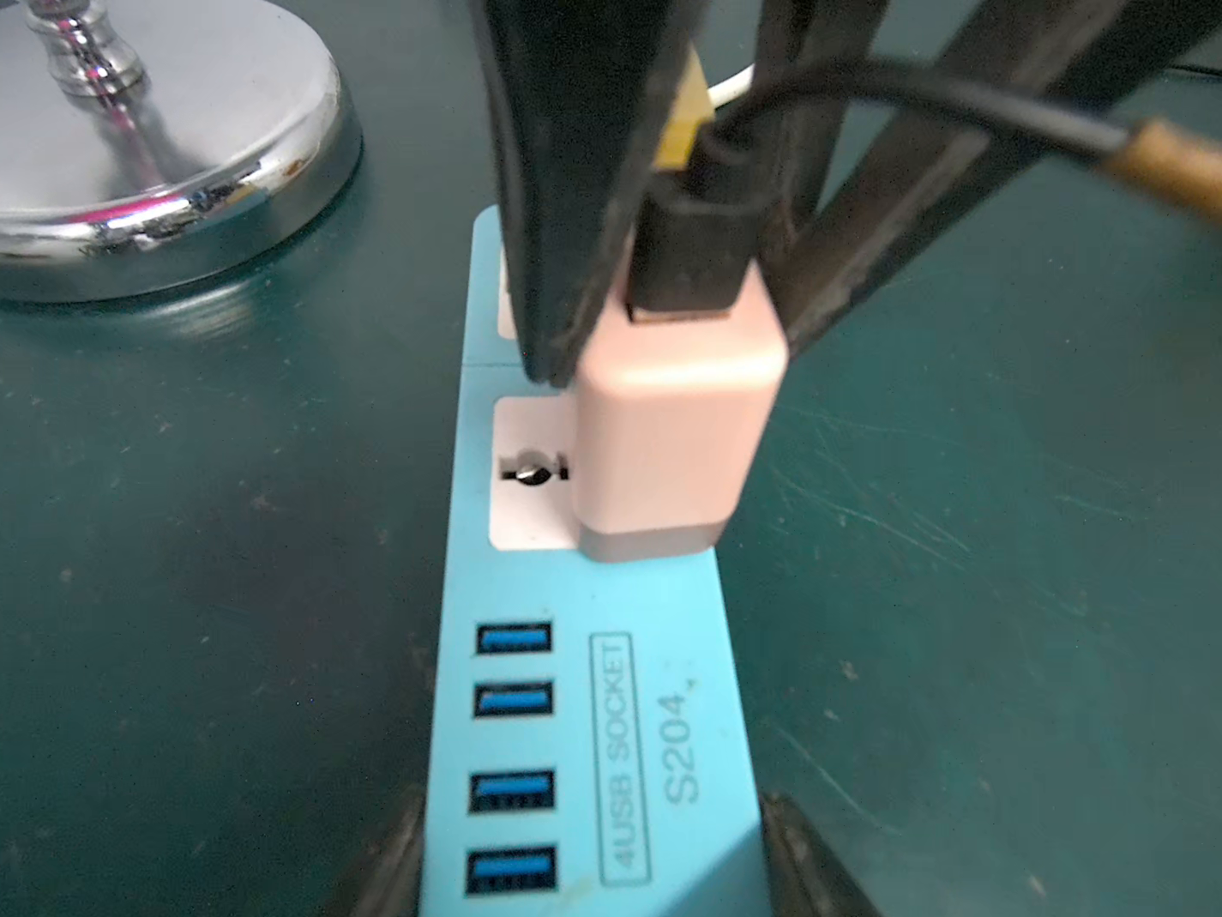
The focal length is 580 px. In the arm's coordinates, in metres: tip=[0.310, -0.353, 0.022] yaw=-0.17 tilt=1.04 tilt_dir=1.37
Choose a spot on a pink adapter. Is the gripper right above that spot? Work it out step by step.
Pink adapter: at (665, 428)
Going straight down, the gripper lands at: (600, 830)
Offset right in the picture ≈ 0.006 m
Offset up in the picture ≈ 0.038 m
Picture right, in the arm's axes = (cos(yaw), sin(yaw)) = (cos(-0.17), sin(-0.17)) = (0.986, -0.169)
Picture up, in the arm's axes = (-sin(yaw), cos(yaw)) = (0.169, 0.986)
Move = offset right × picture right + offset up × picture up = 0.006 × (0.986, -0.169) + 0.038 × (0.169, 0.986) = (0.012, 0.036) m
New position = tip + move = (0.310, -0.353) + (0.012, 0.036) = (0.322, -0.317) m
Length of the move = √(0.012² + 0.036²) = 0.038 m
Lined up (within 0.02 m)? 0.038 ≥ 0.02, so no
